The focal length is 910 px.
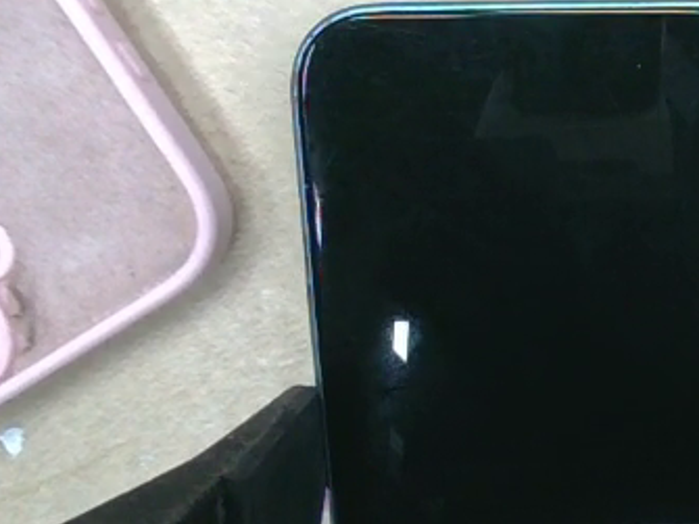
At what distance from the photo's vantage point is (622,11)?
0.406 feet

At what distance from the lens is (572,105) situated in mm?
128

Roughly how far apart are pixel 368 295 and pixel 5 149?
74mm

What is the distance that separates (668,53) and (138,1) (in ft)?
0.301

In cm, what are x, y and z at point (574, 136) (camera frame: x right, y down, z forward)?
(3.3, -1.8, 12.9)

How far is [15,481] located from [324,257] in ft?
0.289

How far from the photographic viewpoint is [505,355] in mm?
138

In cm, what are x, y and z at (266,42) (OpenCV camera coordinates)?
(-1.3, -3.7, 16.5)

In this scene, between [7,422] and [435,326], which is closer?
[435,326]

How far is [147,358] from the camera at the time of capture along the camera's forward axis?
18.0cm

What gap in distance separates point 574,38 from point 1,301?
11.6cm

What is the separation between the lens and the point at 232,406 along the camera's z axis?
7.05 inches

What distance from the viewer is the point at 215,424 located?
0.592 ft

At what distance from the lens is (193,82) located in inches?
6.66

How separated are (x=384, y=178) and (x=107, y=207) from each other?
0.060m

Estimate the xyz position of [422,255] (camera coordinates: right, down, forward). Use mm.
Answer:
(11, -1, 138)

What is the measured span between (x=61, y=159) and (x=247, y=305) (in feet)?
0.131

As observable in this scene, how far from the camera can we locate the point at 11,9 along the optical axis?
170mm

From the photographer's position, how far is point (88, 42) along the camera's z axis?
16.6 cm

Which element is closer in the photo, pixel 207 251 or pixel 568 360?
pixel 568 360

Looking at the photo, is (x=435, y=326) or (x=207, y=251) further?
(x=207, y=251)
